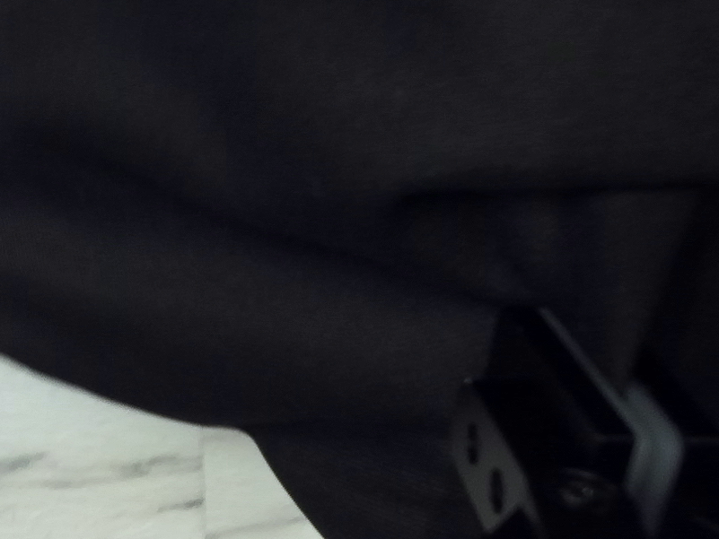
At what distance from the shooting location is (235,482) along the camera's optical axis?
28.2 centimetres

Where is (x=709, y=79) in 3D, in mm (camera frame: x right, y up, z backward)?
(67, 36, -207)

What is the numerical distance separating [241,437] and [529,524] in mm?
170

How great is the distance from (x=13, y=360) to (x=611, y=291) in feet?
0.481

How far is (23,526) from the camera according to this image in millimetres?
283

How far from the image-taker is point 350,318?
0.725 feet

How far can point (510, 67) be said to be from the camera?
0.202 metres

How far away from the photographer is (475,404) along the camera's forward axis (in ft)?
0.490

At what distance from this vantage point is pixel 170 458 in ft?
0.906

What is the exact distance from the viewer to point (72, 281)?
219 millimetres

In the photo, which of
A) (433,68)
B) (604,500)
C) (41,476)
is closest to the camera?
(604,500)

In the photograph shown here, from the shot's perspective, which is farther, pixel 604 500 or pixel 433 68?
pixel 433 68

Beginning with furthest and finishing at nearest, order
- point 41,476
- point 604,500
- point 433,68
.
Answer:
point 41,476 → point 433,68 → point 604,500

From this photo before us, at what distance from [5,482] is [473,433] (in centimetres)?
18.1

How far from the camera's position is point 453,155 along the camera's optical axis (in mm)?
206

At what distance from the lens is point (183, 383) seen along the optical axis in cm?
23.4

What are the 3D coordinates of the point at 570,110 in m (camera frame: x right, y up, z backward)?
(0.040, 0.031, -0.204)

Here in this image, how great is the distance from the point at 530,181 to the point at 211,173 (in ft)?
0.221

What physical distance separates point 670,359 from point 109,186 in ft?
0.477

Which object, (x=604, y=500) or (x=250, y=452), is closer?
(x=604, y=500)

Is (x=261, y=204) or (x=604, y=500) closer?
(x=604, y=500)

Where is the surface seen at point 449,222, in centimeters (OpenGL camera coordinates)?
(1.9, 1.0, -21.8)

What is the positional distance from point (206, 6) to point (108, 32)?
2.2cm
